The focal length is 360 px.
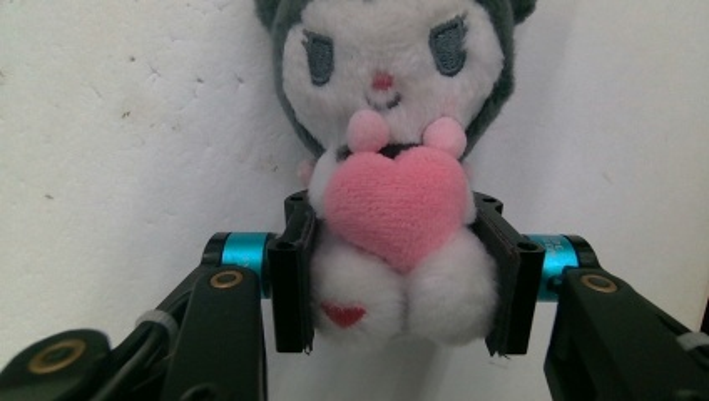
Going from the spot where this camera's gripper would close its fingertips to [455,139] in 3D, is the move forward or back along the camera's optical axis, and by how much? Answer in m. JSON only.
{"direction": "back", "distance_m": 0.048}

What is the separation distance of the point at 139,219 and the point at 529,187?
13.4 centimetres

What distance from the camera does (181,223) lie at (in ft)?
0.400

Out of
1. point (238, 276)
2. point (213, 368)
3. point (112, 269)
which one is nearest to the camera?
point (213, 368)

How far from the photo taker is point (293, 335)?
0.231 feet

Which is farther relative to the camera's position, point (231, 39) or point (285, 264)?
point (231, 39)

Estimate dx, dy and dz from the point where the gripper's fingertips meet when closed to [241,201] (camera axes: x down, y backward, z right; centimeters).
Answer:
(-0.7, -1.0, -4.8)

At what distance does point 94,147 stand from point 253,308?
0.100 metres

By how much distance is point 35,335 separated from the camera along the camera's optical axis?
0.117 meters

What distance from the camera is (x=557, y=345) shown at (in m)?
0.073

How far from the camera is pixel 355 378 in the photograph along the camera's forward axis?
11.9cm

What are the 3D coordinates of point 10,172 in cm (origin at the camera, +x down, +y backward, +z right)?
(-0.9, -12.1, -11.6)

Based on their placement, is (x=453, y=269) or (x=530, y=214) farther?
(x=530, y=214)

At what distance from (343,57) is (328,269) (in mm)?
38

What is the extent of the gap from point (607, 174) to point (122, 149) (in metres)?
0.170

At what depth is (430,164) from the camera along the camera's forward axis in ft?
0.202

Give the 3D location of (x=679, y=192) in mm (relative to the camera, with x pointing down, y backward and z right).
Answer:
(-3, -129, 116)

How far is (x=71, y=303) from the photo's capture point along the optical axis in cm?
11.8

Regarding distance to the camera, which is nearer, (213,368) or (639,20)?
(213,368)

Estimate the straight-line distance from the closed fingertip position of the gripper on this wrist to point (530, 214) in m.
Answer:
0.053

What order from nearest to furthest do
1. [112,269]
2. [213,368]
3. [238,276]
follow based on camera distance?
[213,368], [238,276], [112,269]

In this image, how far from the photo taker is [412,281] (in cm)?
6.1

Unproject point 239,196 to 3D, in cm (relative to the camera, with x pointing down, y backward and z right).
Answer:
(-0.1, -12.4, -3.9)

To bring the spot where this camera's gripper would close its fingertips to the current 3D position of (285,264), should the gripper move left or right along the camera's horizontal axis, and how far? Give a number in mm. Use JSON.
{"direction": "left", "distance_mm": 23}

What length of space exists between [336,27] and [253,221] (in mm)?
76

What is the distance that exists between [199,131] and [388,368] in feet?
0.337

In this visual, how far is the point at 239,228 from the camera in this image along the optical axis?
122 millimetres
